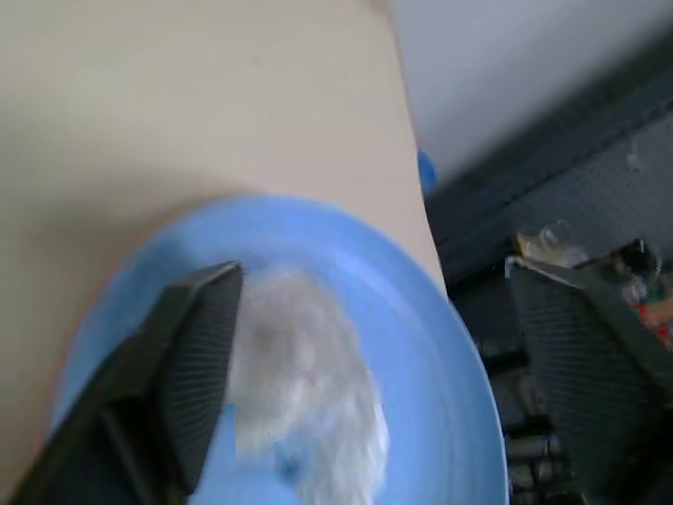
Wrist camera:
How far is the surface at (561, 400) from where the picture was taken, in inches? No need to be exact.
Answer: 3 in.
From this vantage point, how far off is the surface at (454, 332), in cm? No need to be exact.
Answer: 22 cm.
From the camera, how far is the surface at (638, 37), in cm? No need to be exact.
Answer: 81 cm.
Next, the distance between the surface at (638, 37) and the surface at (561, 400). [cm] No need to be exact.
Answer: 102 cm.
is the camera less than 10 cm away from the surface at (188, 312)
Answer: Yep.
